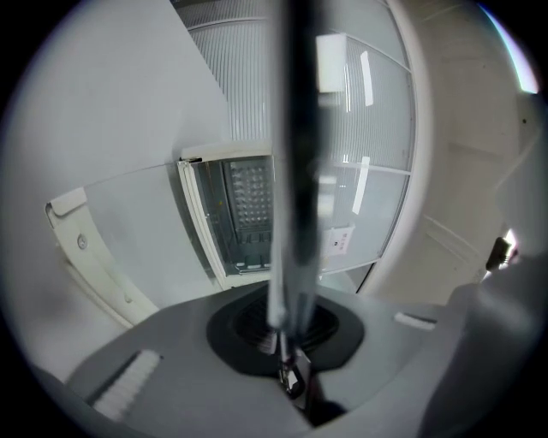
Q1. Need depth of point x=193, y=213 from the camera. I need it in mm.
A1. About 222 mm.

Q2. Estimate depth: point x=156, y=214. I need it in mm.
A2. About 153 mm.

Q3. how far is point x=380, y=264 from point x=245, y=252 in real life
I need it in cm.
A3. About 194.1 cm.

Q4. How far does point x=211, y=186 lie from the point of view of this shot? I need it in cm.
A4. About 33.5 cm.

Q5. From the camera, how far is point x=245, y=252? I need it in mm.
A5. About 434 mm.

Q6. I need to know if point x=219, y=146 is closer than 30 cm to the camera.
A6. Yep.

